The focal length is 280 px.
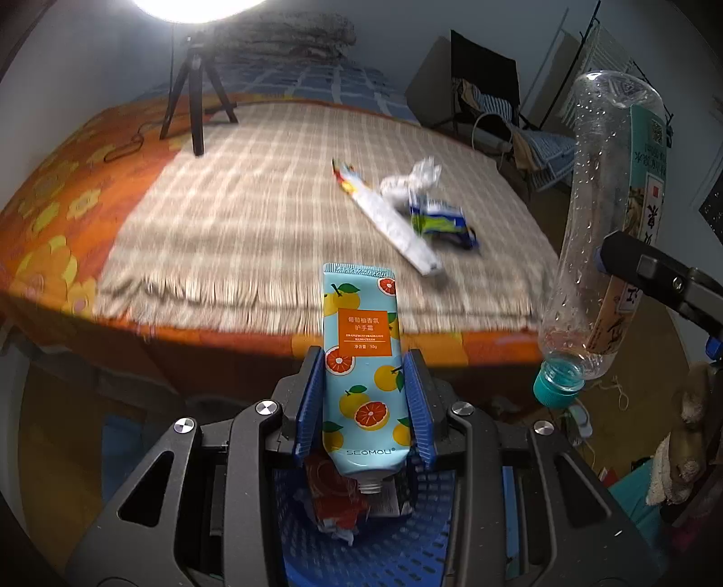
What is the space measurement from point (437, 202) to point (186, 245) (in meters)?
0.294

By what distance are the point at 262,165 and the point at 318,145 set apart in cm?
11.7

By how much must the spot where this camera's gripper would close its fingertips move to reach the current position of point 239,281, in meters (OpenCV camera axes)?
(-0.108, -0.039, 0.101)

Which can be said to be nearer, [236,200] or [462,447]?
[462,447]

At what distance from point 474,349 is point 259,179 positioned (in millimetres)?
318

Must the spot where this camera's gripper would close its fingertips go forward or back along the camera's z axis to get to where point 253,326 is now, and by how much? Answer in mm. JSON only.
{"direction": "forward", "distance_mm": 82}

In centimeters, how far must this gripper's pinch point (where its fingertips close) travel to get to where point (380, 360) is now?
1.4

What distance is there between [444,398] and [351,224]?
0.251 m

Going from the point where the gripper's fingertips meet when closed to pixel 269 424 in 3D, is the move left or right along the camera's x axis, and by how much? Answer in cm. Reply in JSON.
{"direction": "left", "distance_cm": 2.7}

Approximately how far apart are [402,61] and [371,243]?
183.4cm

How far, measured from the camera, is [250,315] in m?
0.217

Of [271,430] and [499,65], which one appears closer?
[271,430]

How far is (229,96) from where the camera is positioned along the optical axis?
1.697ft

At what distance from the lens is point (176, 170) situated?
11.68 inches

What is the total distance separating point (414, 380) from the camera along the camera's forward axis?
0.325 feet

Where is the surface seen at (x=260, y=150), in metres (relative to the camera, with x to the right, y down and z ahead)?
(-0.152, -0.203, 0.363)

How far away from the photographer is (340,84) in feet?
2.839

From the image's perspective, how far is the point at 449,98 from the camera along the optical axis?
160.7 centimetres

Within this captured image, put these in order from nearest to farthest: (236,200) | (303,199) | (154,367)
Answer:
(154,367)
(236,200)
(303,199)

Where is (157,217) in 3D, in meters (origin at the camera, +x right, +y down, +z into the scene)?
(-0.226, -0.075, 0.242)

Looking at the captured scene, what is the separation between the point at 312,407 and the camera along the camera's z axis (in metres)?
0.087

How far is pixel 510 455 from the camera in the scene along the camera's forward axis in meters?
0.062

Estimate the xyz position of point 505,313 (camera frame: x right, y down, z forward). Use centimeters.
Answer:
(17.0, 3.2, 29.8)

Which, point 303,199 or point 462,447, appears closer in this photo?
point 462,447

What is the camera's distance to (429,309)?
27.0 cm

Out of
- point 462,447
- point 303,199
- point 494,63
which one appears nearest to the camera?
point 462,447

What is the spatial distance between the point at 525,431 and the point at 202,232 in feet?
0.974
